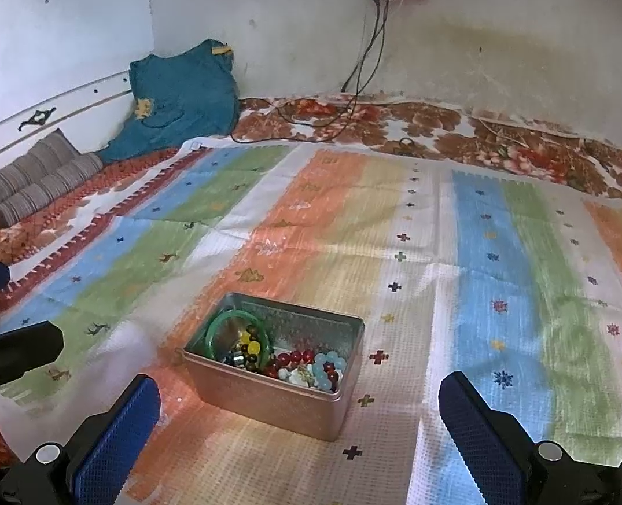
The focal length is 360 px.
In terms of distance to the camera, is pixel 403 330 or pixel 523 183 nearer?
pixel 403 330

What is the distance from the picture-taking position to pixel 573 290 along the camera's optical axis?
0.42m

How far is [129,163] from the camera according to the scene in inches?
34.41

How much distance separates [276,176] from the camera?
72.1cm

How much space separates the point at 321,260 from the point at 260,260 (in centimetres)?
8.6

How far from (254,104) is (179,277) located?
2.798 feet

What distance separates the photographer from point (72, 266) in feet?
1.63

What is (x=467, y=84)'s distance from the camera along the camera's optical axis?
36.57 inches

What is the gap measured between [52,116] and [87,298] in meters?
0.84

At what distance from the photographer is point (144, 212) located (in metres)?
0.64

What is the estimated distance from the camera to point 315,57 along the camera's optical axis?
106.0 centimetres

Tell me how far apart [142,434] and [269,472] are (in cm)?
20.0

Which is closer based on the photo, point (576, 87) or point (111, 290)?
point (111, 290)

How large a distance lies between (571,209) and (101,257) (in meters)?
0.93

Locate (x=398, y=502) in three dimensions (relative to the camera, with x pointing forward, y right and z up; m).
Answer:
(0.208, 0.066, -0.182)

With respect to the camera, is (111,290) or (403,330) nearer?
(403,330)

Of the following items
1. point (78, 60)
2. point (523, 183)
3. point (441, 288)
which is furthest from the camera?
point (78, 60)

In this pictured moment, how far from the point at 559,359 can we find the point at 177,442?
41.4cm

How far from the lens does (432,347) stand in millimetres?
347

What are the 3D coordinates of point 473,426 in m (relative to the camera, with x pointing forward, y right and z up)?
(0.084, 0.047, -0.048)

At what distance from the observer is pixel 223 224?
57.8 cm

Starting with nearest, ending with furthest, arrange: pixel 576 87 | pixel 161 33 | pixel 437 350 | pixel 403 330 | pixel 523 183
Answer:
pixel 437 350 < pixel 403 330 < pixel 523 183 < pixel 576 87 < pixel 161 33

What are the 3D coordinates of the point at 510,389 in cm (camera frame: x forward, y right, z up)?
(30.0, 20.3, -13.4)
